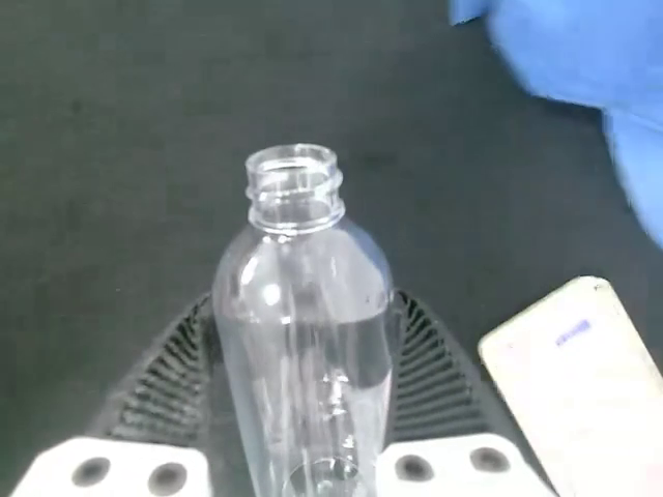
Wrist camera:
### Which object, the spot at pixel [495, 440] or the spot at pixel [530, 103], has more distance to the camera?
the spot at pixel [530, 103]

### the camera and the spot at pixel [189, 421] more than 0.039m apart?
yes

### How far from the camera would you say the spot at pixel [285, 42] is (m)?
0.245m

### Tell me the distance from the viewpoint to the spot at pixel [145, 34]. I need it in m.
0.240m

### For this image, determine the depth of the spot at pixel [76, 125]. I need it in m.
0.234m

